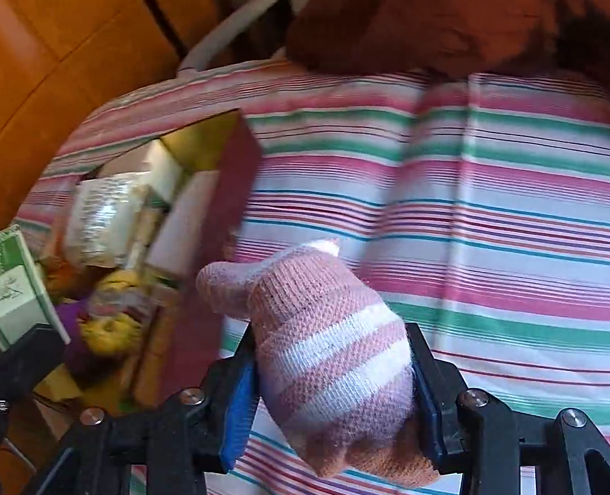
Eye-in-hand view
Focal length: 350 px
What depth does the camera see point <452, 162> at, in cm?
24.1 centimeters

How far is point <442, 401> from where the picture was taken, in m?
0.075 meters

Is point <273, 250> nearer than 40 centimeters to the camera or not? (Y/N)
Y

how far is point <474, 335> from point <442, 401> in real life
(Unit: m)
0.119 meters

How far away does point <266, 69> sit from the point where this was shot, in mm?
436 millimeters

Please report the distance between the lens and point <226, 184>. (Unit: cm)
25.7 centimeters

